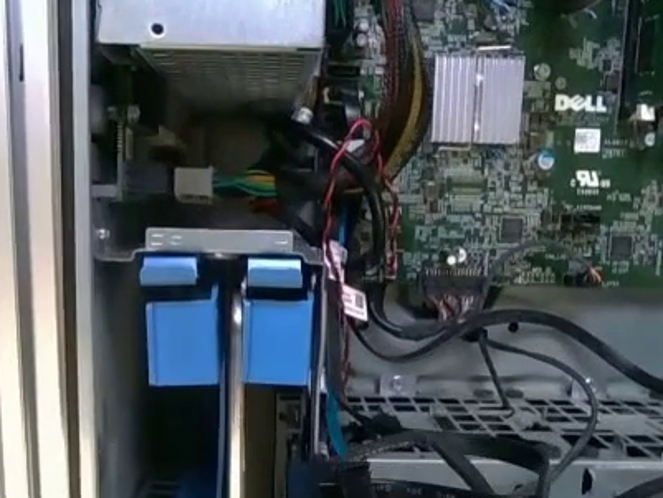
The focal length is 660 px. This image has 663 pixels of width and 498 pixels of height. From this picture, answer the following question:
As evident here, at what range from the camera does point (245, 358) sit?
19.9cm

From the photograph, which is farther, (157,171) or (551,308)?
(551,308)

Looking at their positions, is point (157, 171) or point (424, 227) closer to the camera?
point (157, 171)

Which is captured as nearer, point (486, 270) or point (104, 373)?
point (104, 373)

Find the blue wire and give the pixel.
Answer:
(338, 439)

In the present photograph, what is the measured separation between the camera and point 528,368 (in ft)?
1.209

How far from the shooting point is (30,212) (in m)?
0.338

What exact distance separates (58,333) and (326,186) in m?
0.174

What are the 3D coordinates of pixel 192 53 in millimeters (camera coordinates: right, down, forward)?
(-40, -56, 188)

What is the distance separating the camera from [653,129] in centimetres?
33.9

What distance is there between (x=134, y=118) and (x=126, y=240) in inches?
1.55

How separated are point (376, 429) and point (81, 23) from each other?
0.212 meters

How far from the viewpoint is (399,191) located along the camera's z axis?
338mm

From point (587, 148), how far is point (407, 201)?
3.77 inches

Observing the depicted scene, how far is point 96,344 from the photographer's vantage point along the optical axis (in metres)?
0.189

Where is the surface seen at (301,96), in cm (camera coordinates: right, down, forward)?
(-1.3, -6.2, 27.1)

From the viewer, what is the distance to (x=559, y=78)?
0.343m

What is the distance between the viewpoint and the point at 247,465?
20.8 centimetres
